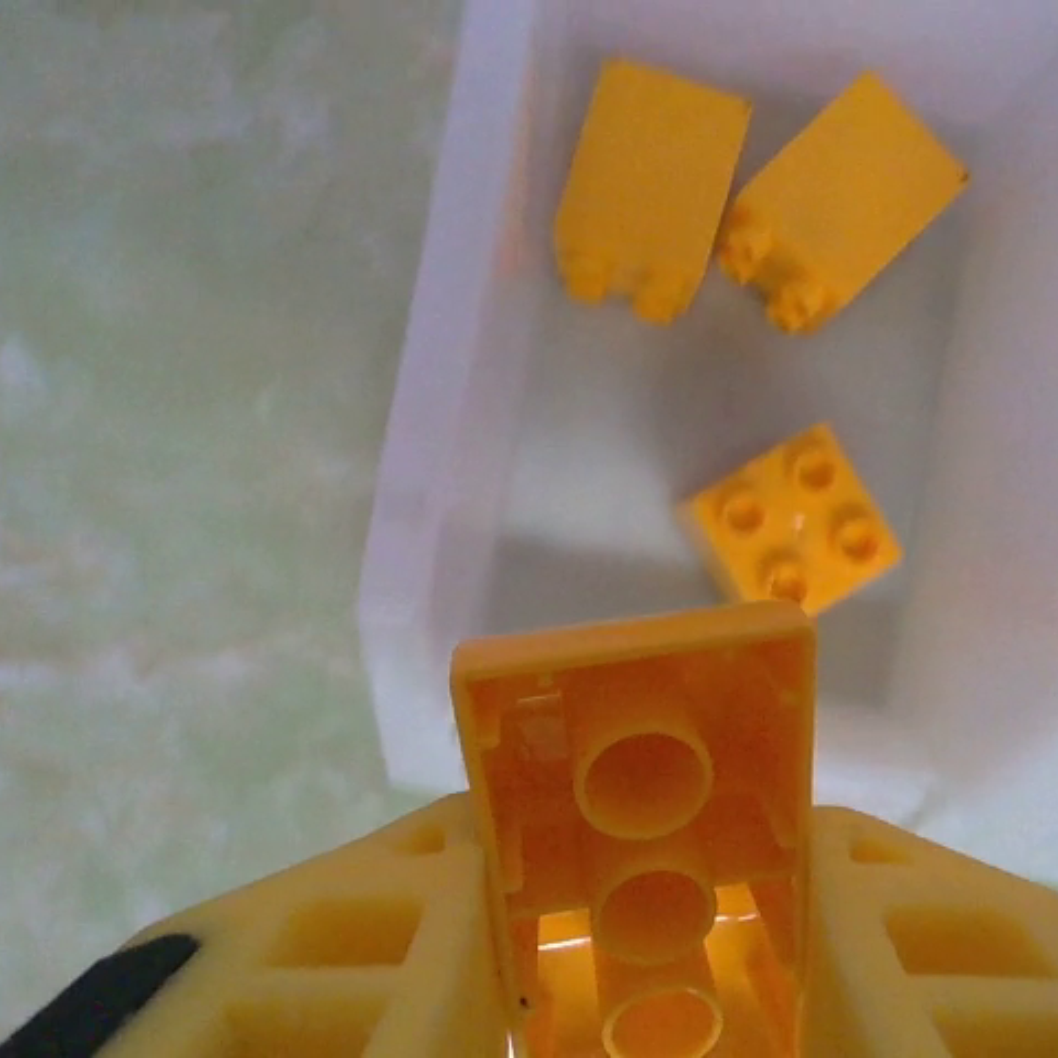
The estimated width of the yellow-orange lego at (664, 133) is 3.1cm.
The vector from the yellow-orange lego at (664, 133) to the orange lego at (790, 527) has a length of 8.3cm.
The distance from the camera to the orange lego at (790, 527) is 16.7cm.
